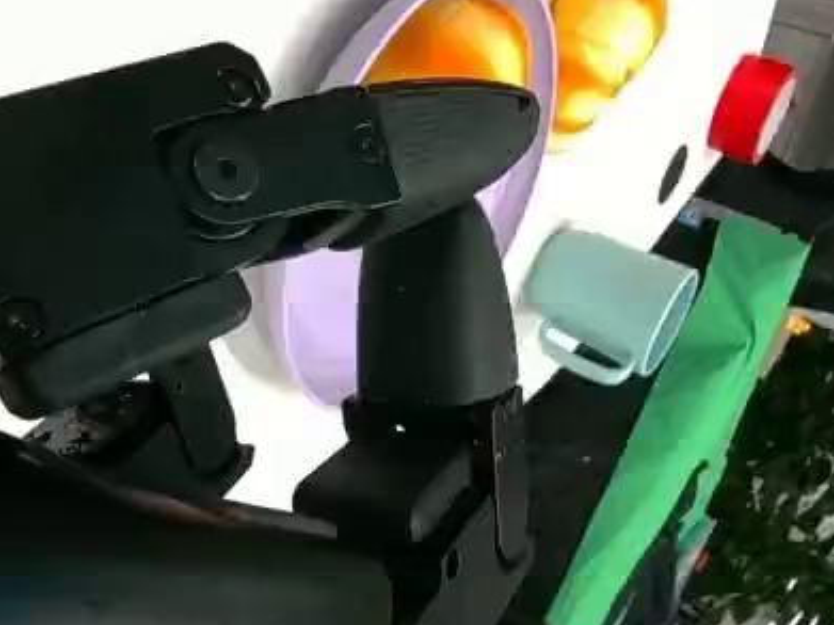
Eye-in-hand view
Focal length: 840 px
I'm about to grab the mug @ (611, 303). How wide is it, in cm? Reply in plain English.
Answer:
To grasp the mug @ (611, 303), the gripper must open about 11.3 cm.
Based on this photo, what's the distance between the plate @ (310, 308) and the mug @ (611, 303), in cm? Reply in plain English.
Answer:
The 3D distance between the plate @ (310, 308) and the mug @ (611, 303) comes to 26.7 cm.
